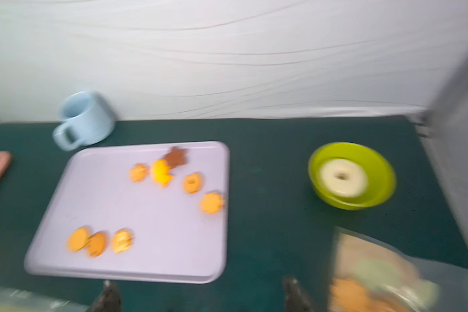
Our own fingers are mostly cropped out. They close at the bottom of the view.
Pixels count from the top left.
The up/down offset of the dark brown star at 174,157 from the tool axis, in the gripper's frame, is 11.0 cm down.
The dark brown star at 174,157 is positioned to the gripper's left.
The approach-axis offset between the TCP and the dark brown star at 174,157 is 39.3 cm.
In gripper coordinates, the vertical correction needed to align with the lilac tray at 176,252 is 21.0 cm down.
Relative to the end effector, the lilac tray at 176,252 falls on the left.
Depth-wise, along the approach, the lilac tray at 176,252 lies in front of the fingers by 23.1 cm.
